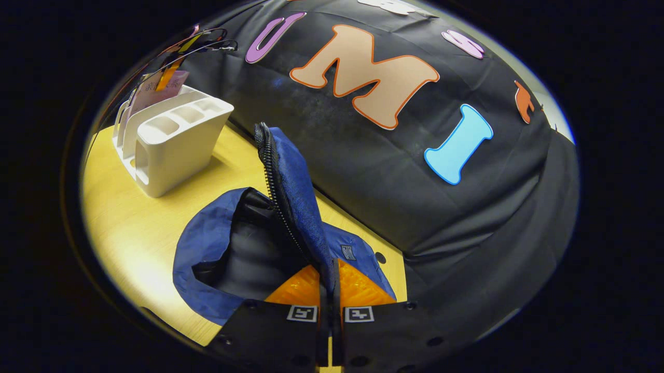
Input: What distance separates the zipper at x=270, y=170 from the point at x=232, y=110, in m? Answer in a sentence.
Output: distance from the zipper at x=270, y=170 to the point at x=232, y=110 is roughly 0.329 m
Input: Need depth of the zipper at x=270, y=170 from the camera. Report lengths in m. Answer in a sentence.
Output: Measured from the camera, the zipper at x=270, y=170 is 0.104 m away.
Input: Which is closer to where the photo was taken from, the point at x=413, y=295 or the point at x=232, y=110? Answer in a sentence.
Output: Between the point at x=413, y=295 and the point at x=232, y=110, the one closer to the camera is the point at x=232, y=110.
